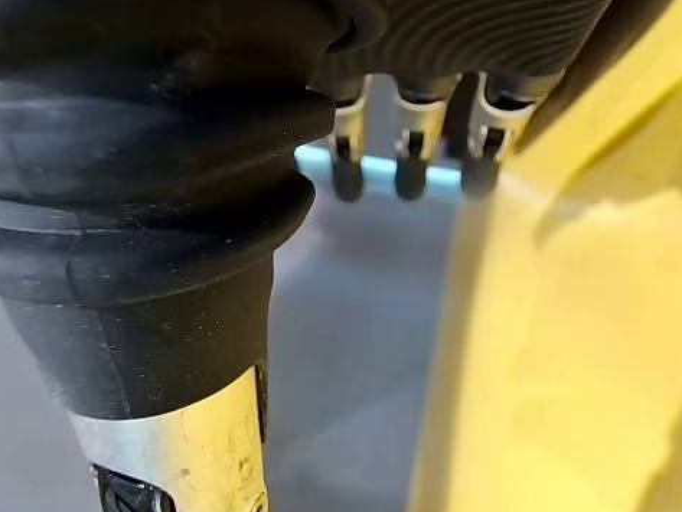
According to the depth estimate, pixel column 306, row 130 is 6.6 cm from the camera.
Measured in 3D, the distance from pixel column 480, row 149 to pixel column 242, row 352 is 11.3 cm.
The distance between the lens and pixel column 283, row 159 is 6.8 cm.
